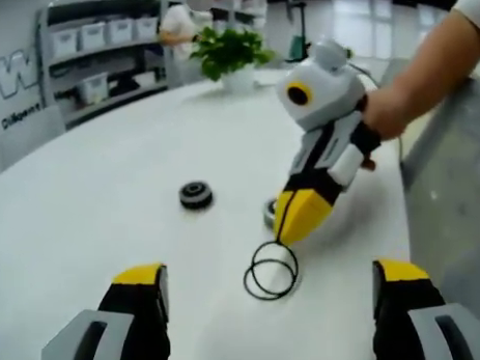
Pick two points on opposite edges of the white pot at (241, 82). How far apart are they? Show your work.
Physical size ≈ 13.4 cm
Opposite edges: (224, 89), (253, 77)
Size in the image = sqrt((253 - 224)^2 + (89 - 77)^2) = 31 px
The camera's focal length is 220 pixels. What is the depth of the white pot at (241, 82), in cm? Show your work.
Depth = focal length * physical size / size in the image = 220 * 13.4 / 31 = 95.1 cm
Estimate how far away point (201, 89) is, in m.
1.097
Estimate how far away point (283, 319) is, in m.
0.138
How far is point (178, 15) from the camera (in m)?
1.214
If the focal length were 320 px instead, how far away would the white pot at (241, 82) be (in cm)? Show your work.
Depth = focal length * physical size / size in the image = 320 * 13.4 / 31 = 138.3 cm
